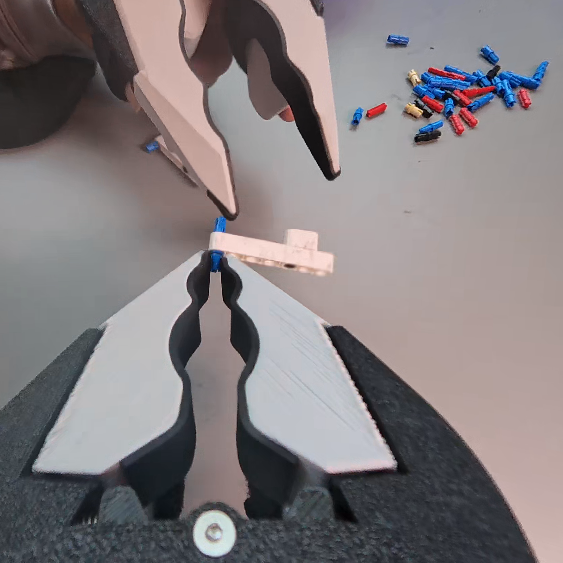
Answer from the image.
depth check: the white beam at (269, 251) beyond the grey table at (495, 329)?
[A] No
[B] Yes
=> [A]
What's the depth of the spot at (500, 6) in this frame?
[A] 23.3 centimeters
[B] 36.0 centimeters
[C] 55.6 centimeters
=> [B]
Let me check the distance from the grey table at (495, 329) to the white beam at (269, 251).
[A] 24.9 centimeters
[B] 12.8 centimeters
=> [B]
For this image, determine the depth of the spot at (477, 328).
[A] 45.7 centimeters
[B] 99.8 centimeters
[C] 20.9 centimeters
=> [C]
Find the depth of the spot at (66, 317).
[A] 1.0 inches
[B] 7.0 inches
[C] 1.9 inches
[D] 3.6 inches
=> [B]
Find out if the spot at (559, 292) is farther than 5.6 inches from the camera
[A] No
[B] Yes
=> [B]
